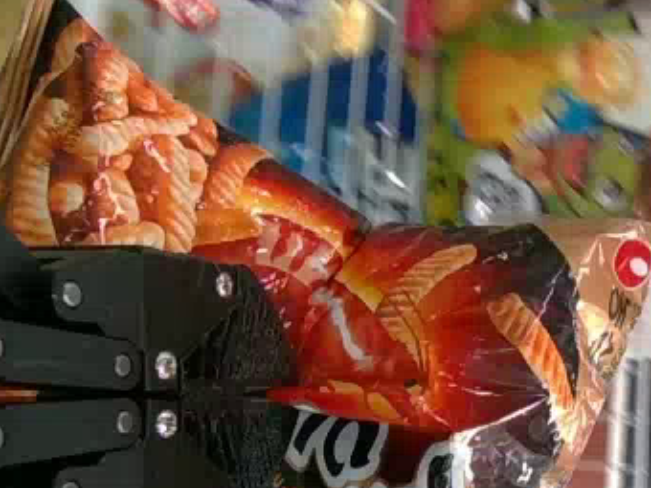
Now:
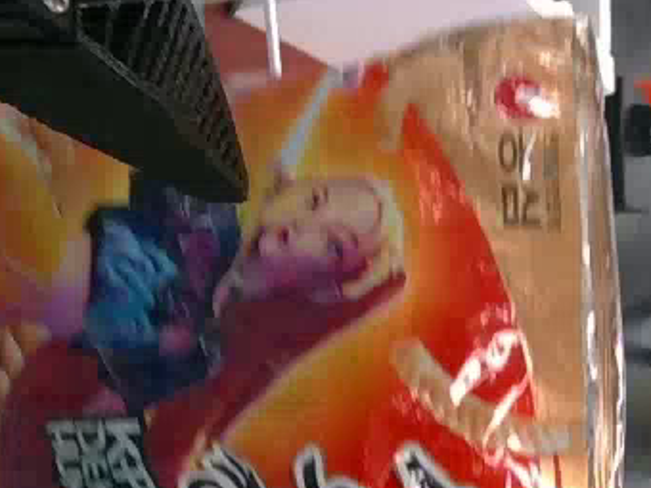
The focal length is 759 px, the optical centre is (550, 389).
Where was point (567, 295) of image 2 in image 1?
out of view
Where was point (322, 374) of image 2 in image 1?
out of view
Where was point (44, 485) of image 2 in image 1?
out of view
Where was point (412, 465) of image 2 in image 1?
out of view
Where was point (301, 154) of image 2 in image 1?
out of view
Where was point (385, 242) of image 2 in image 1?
out of view
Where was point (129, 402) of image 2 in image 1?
out of view
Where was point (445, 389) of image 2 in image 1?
out of view
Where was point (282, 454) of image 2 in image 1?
out of view
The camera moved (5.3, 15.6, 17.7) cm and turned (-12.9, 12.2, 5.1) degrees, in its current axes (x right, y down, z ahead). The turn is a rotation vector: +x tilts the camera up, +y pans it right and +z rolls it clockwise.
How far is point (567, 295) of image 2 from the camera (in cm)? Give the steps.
In image 1: out of view, so can't triangulate
Estimated depth ≈ 19.1 cm
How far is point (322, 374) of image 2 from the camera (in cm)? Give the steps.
In image 1: out of view, so can't triangulate
Estimated depth ≈ 19.1 cm
